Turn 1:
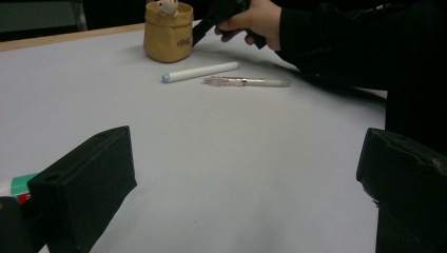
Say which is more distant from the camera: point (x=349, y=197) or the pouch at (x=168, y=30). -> The pouch at (x=168, y=30)
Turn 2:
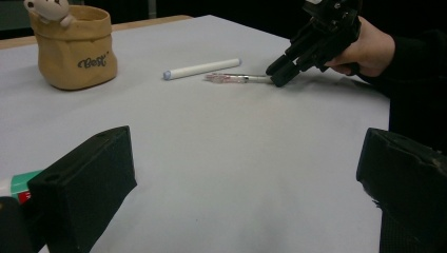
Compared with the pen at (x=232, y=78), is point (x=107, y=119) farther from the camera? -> No
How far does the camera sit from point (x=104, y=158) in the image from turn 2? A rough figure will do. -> Approx. 71 mm
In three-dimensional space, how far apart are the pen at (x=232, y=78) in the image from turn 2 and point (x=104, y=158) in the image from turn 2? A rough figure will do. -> Approx. 292 mm
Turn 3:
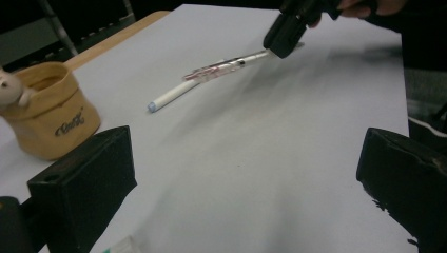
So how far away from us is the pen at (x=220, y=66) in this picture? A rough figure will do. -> Approx. 235 mm
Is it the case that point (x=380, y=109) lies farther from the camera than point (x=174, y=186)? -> Yes
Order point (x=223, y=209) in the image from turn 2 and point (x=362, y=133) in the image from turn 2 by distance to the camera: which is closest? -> Point (x=223, y=209) in the image from turn 2
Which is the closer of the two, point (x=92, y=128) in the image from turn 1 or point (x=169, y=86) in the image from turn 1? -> Point (x=92, y=128) in the image from turn 1
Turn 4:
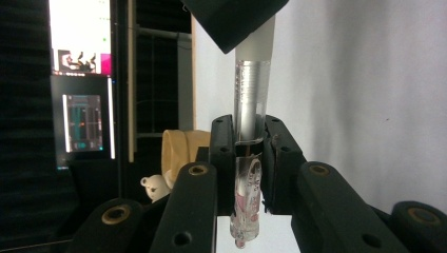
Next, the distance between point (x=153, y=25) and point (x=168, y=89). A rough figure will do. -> Approx. 767 mm
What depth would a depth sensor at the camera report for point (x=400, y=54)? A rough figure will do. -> Approx. 108 mm
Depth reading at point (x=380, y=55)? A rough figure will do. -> Approx. 115 mm
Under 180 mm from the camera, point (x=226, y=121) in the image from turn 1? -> No
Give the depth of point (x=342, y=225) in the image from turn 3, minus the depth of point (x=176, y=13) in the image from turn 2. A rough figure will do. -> -1295 mm
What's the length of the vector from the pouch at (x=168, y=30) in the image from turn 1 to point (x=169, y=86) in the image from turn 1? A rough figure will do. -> Approx. 100 mm
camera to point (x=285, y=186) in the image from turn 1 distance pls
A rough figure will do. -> Approx. 207 mm
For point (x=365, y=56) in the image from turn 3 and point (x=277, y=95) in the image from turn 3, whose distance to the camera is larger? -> Point (x=365, y=56) in the image from turn 3
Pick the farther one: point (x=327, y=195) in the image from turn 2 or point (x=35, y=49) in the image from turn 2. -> Point (x=35, y=49) in the image from turn 2
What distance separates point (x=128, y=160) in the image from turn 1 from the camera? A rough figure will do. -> Approx. 81 mm
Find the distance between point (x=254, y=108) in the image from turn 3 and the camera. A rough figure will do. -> Approx. 290 mm
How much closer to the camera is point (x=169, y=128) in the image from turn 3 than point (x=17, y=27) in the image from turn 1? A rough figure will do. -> 1076 mm
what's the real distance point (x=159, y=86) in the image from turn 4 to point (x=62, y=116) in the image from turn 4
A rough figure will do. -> Approx. 670 mm
